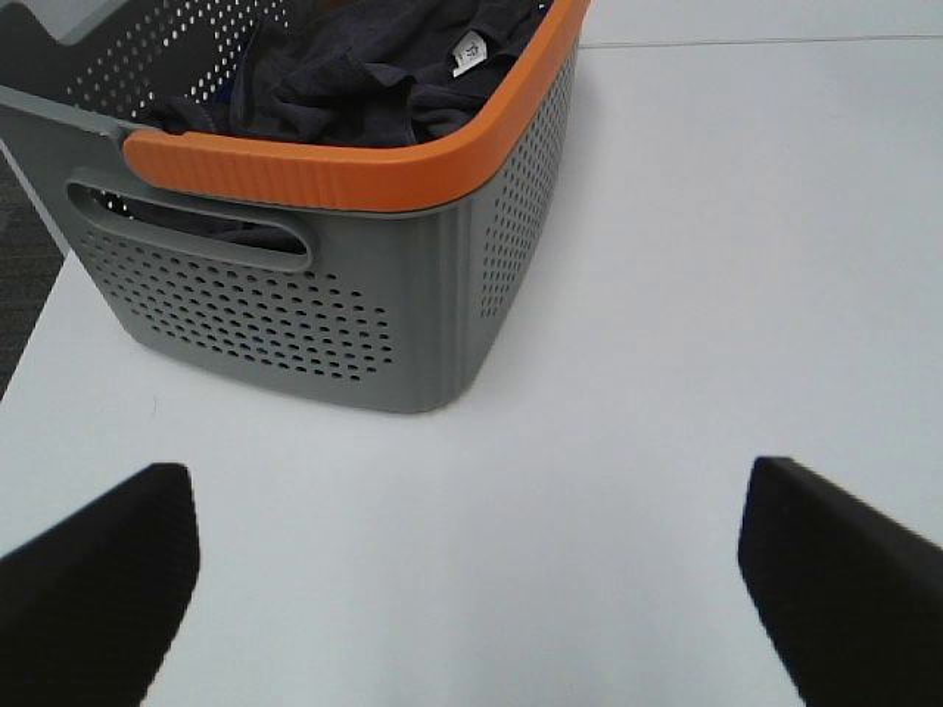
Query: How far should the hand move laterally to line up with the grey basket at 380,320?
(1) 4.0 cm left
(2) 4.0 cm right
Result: 1
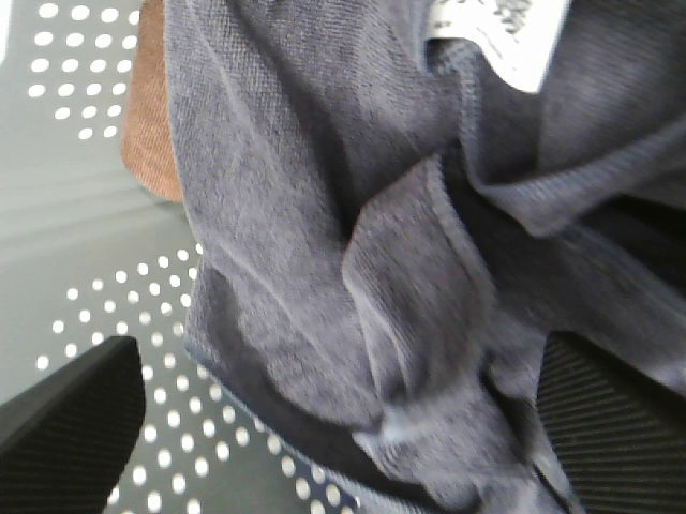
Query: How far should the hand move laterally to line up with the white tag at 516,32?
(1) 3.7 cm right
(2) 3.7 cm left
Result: 1
